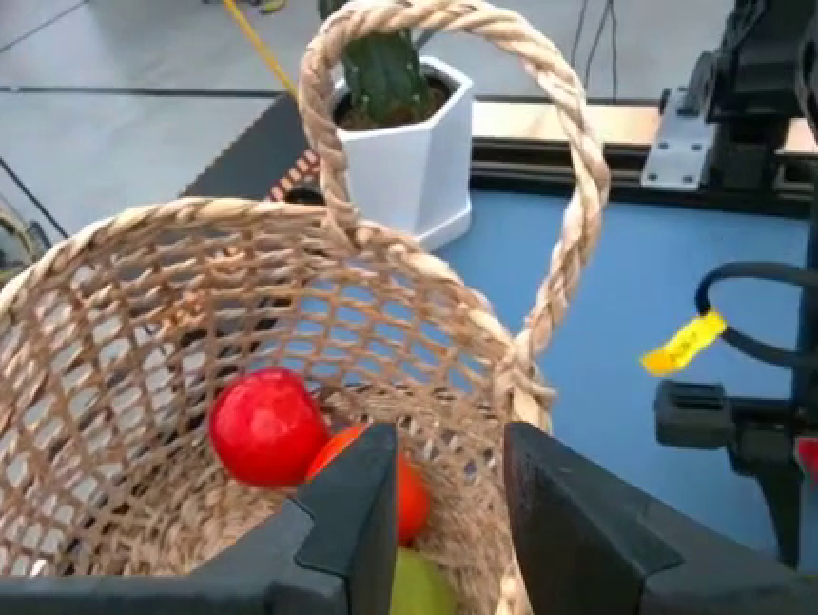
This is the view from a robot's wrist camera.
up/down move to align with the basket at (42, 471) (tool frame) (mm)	down by 151
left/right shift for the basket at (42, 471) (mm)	left by 232
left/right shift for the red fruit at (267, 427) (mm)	left by 90
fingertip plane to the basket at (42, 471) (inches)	9.4
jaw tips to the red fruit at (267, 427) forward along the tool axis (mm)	251
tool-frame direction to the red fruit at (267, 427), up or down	down
